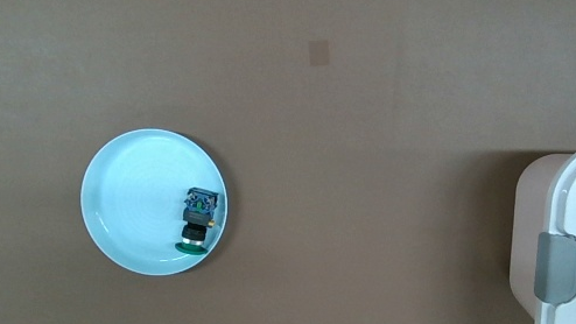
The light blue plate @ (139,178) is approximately 18.2 centimeters in width.
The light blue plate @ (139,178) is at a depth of 56.9 centimeters.
